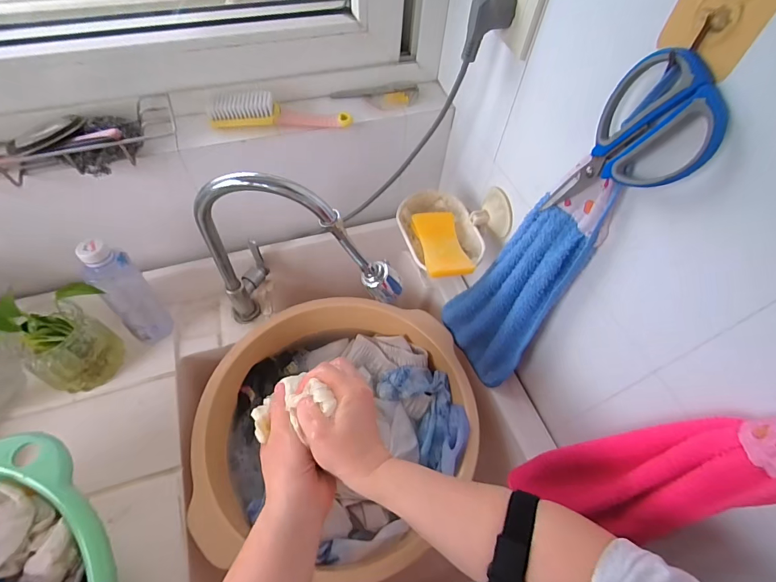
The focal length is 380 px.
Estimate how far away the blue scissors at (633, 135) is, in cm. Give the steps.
Opposite edges: (695, 50), (544, 207)
Actual span parallel to the image plane ~ 17.4 cm
Span in pixels = sqrt((695 - 544)**2 + (207 - 50)**2) = 218 px
Distance = focal length * actual span / span in pixels = 380 * 17.4 / 218 = 30.3 cm
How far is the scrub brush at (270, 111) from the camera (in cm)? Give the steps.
Opposite edges: (210, 115), (351, 115)
Actual span parallel to the image plane ~ 18.5 cm
Span in pixels = 351 - 210 = 141 px
Distance = focal length * actual span / span in pixels = 380 * 18.5 / 141 = 49.9 cm
